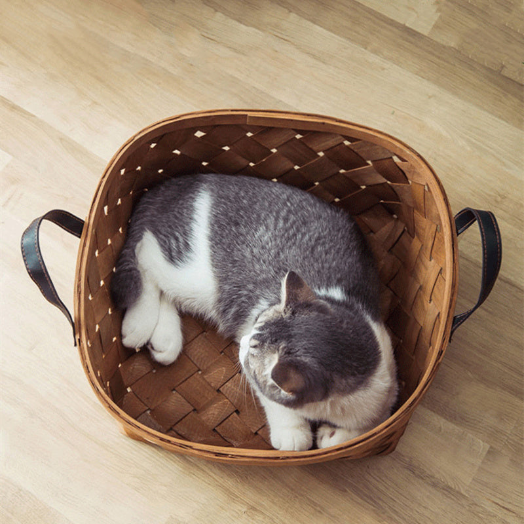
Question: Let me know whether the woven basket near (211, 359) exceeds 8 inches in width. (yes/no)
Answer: yes

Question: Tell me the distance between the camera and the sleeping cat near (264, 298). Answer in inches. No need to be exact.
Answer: By my estimate, the sleeping cat near (264, 298) is 40 inches from the camera.

